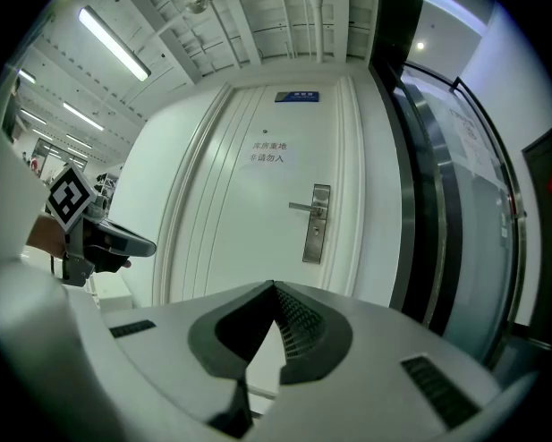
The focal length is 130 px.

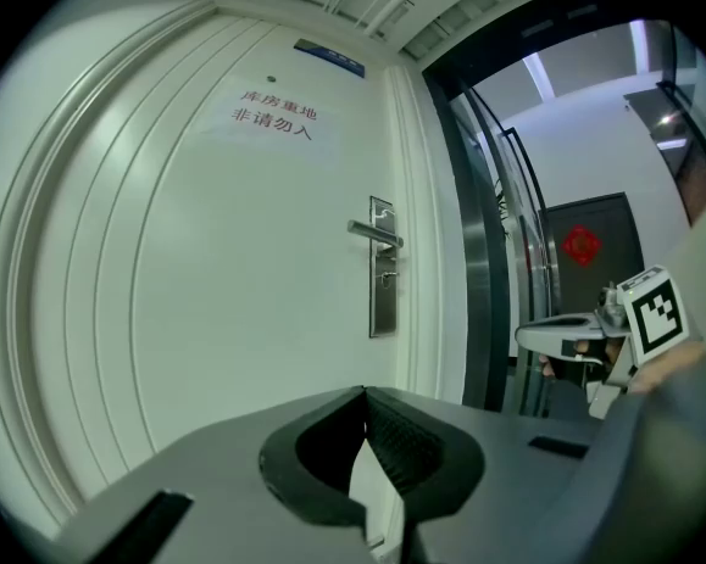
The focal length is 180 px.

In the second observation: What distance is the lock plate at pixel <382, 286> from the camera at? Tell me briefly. Estimated at 40.8cm.
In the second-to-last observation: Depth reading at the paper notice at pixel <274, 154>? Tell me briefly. About 66.3cm.
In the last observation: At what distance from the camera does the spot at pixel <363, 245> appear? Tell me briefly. Somewhere near 40.8cm.
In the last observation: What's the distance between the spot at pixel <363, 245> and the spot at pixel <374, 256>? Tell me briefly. roughly 3.5cm
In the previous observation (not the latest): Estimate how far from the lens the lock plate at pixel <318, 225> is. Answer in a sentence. I'd estimate 54.6cm.
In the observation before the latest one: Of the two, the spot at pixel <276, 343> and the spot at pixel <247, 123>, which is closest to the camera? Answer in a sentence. The nearer one is the spot at pixel <276, 343>.
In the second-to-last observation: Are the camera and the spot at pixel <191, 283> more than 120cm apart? no
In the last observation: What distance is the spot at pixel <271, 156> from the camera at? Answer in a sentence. I'd say 32.7cm.
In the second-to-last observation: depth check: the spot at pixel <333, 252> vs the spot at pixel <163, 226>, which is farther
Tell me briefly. the spot at pixel <163, 226>
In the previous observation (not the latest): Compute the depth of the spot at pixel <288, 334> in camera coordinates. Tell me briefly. Roughly 8.3cm from the viewpoint.
